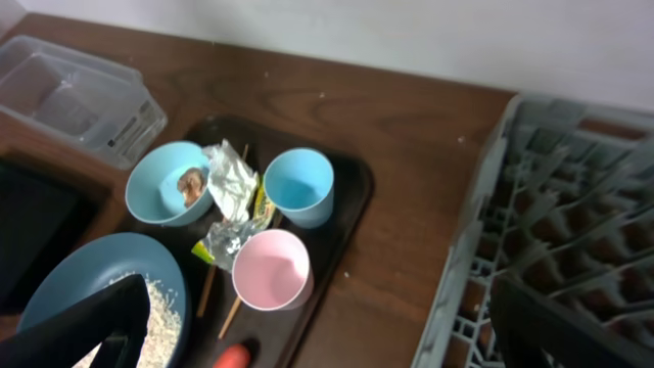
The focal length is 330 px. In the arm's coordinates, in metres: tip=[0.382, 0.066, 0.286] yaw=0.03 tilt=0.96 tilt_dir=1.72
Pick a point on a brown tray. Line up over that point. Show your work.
Brown tray: at (269, 331)
Where the gripper would land: (372, 353)
Gap right in the image ~ -0.113 m
Gap up in the image ~ 0.021 m
Image right, in the arm's axes = (cos(yaw), sin(yaw)) = (cos(0.03), sin(0.03)) = (1.000, 0.030)
Image up, in the arm's axes = (-sin(yaw), cos(yaw)) = (-0.030, 1.000)
Move = gap right * image right + gap up * image up = -0.113 * (1.000, 0.030) + 0.021 * (-0.030, 1.000) = (-0.114, 0.018) m
New position = tip + move = (0.382, 0.066) + (-0.114, 0.018) = (0.268, 0.084) m
Length of the move = sqrt((-0.114)**2 + 0.018**2) = 0.115 m
Already lined up (within 0.02 m)? 0.115 >= 0.02, so no
